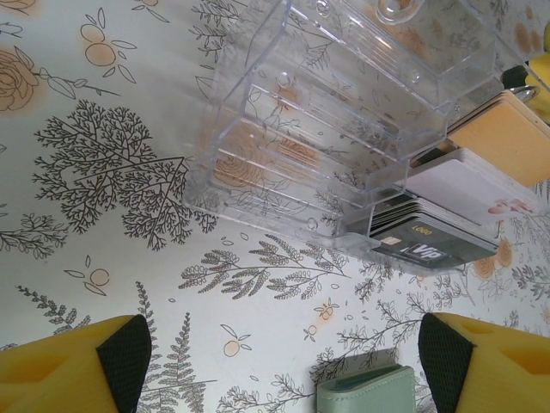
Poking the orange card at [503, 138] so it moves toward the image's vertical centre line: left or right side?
Right
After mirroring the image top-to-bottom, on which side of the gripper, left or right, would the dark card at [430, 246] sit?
Right
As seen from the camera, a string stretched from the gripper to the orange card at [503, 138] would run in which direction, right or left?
Right
